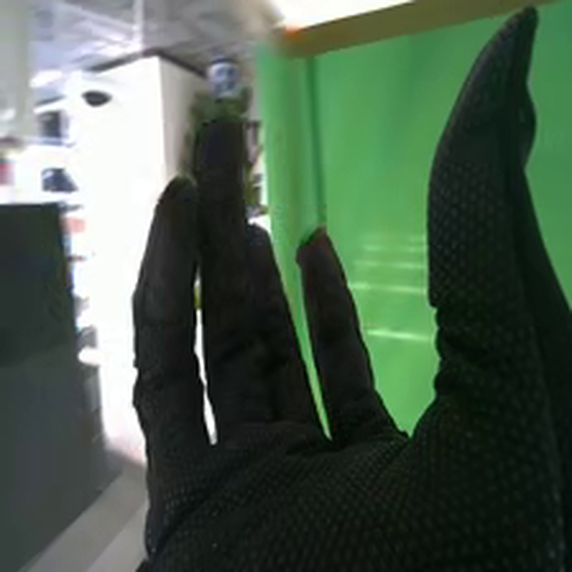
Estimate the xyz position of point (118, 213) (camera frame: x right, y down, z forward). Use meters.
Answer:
(-1.716, -0.401, 2.894)

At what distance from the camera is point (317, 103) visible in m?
1.193

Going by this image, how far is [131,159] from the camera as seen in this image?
280.8 cm

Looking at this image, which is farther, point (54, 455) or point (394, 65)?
point (394, 65)

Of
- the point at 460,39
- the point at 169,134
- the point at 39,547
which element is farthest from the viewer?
the point at 169,134

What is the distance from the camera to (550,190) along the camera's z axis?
2.918 feet

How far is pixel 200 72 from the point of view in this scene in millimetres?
2994

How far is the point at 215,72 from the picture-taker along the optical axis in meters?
2.733

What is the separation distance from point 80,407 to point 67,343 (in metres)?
0.075

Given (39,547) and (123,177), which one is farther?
(123,177)

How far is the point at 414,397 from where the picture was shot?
3.836 ft

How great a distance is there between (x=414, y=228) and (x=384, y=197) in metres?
0.131

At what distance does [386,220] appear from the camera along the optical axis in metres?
1.124

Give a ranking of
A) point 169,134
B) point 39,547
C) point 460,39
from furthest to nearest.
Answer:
point 169,134, point 460,39, point 39,547

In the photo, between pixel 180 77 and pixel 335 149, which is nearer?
pixel 335 149

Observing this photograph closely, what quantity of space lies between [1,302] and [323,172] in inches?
39.33

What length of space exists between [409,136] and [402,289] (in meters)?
0.327

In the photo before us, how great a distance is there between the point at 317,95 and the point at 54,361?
100.6cm

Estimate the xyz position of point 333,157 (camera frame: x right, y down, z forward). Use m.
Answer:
(0.182, -0.293, 1.185)

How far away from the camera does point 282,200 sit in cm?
127.5

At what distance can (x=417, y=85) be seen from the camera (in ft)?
3.394

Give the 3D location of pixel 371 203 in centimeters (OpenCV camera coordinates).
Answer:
(32.6, -17.9, 113.8)

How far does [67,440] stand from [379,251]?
1014 millimetres
